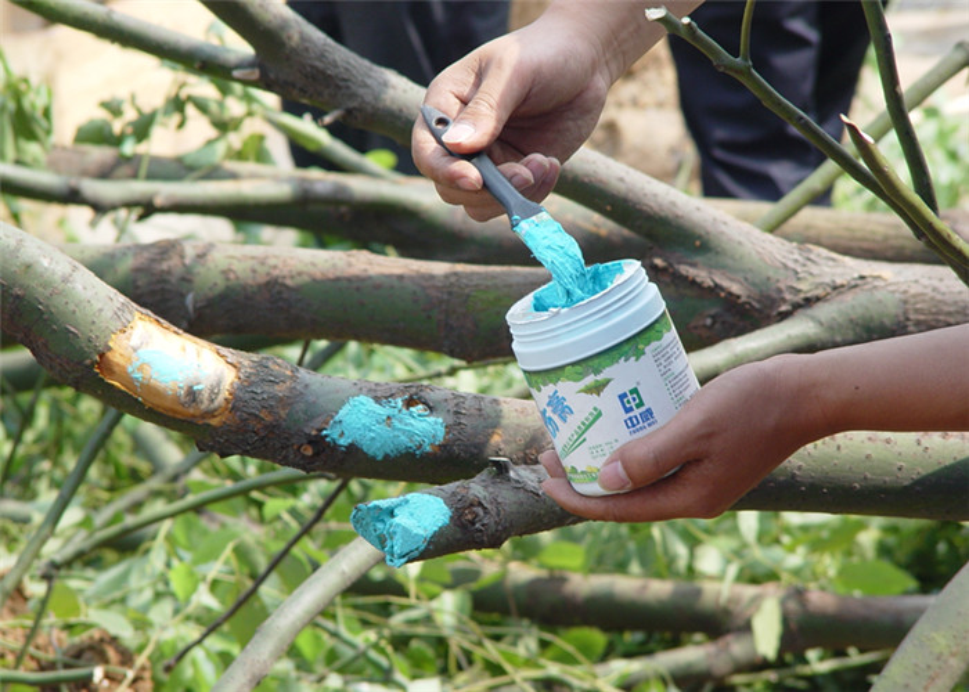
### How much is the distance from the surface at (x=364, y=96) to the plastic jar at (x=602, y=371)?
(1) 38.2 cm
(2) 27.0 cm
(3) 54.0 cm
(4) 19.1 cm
1

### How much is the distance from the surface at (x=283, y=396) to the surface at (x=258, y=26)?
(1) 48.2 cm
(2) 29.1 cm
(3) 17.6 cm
2

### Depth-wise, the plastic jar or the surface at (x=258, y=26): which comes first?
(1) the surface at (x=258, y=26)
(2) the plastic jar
2

